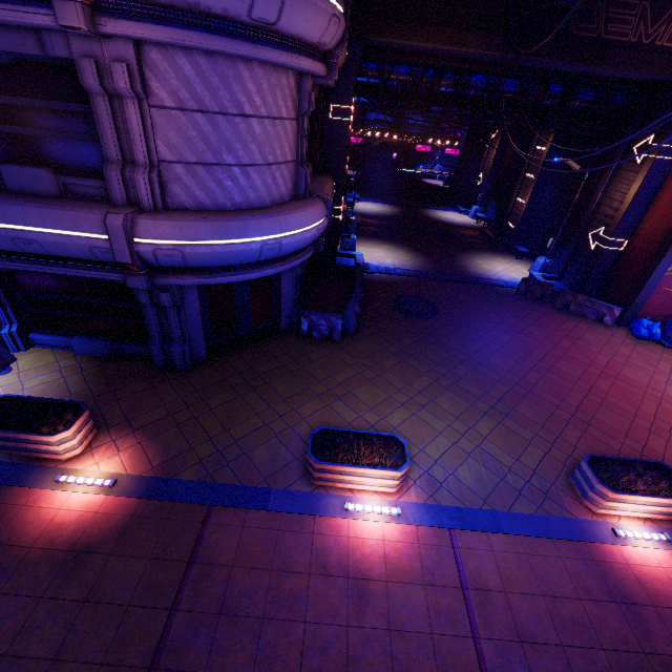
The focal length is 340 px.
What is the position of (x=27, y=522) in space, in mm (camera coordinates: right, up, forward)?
(-5822, -3521, 6348)

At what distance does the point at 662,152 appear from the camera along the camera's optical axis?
13.7 m

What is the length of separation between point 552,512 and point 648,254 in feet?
44.6

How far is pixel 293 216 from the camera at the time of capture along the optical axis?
28.9ft

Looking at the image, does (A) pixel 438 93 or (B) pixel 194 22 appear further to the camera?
(A) pixel 438 93

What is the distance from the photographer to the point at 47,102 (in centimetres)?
700

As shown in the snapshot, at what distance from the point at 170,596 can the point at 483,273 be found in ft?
64.6

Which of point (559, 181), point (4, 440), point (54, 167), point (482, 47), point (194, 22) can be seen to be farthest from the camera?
point (559, 181)

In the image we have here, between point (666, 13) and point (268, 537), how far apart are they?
19.9 m

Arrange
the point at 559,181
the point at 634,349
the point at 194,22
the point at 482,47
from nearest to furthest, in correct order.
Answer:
the point at 194,22
the point at 482,47
the point at 634,349
the point at 559,181

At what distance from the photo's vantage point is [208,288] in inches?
383

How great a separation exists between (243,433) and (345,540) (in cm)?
354

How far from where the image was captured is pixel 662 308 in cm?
1521

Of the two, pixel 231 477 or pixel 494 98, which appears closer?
pixel 231 477

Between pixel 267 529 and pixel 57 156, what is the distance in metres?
9.39

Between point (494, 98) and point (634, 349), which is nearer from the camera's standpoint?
point (634, 349)

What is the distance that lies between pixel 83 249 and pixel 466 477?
1029cm

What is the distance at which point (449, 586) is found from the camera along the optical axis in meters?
6.17

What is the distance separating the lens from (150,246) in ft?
24.3

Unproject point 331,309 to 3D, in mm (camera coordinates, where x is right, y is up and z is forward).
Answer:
(-201, 1137, 14266)

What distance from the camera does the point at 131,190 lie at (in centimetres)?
749

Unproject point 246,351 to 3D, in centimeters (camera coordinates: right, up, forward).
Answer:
(-302, -51, 1131)

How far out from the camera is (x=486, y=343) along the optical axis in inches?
520
